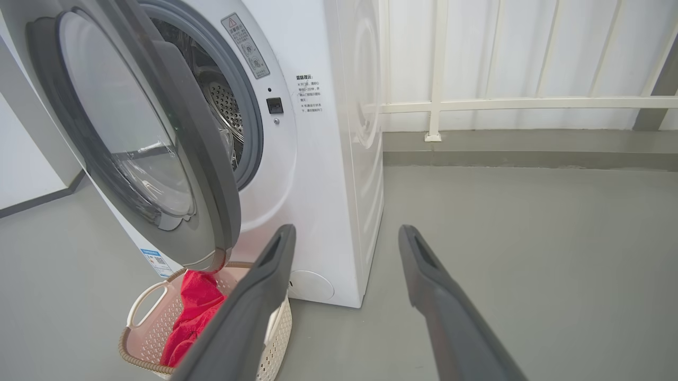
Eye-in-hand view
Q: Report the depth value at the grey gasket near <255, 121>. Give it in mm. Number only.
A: 378
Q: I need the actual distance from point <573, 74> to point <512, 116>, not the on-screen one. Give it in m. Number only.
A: 0.226
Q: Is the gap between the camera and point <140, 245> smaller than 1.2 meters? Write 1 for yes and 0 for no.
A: 1
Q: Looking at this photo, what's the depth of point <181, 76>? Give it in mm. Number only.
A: 212
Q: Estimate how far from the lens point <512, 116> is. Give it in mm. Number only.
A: 1021
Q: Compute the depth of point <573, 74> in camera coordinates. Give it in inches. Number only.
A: 34.2
